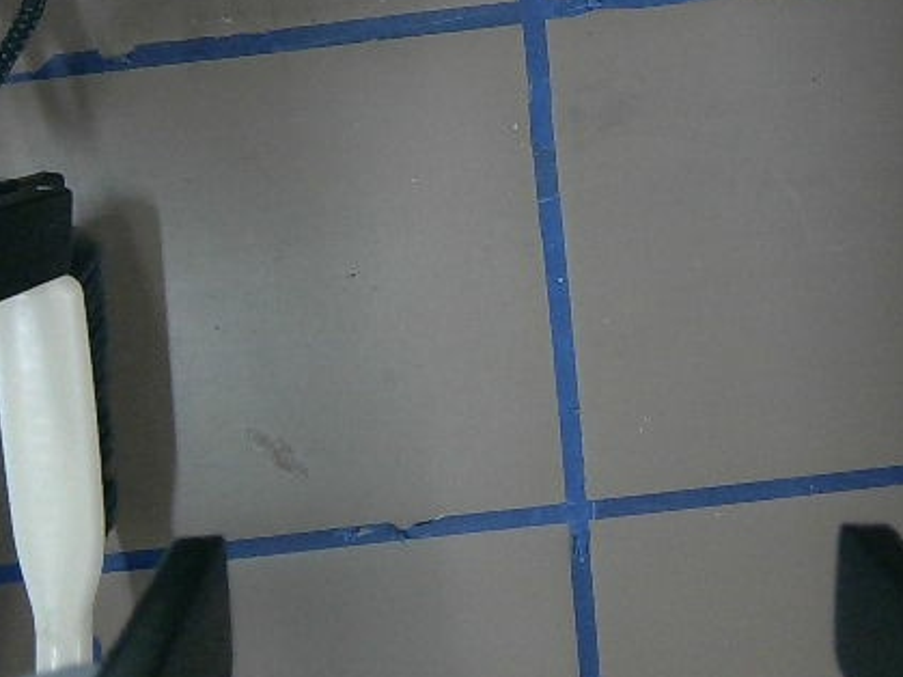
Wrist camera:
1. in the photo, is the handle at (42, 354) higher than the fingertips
Yes
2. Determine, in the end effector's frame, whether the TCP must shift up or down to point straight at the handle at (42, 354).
Down
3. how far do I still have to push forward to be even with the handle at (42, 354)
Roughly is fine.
About 241 millimeters
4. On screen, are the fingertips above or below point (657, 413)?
Below
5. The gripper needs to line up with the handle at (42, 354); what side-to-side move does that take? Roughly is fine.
177 millimeters left
